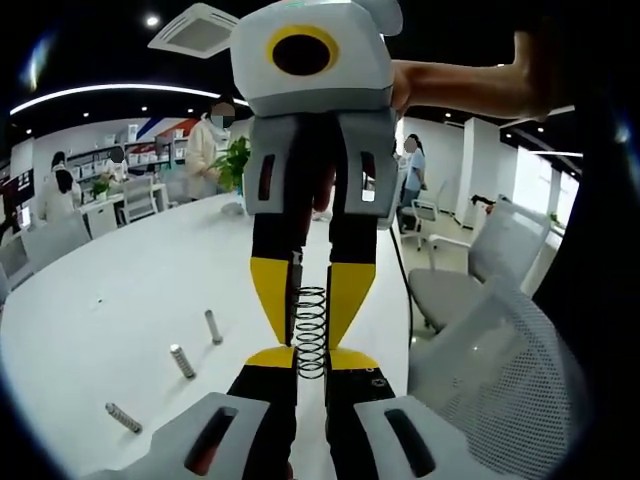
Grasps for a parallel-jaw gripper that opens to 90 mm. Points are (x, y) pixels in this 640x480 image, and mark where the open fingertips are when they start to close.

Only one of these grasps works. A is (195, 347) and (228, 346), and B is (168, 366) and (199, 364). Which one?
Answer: B

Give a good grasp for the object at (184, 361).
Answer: [[179, 378], [187, 350]]

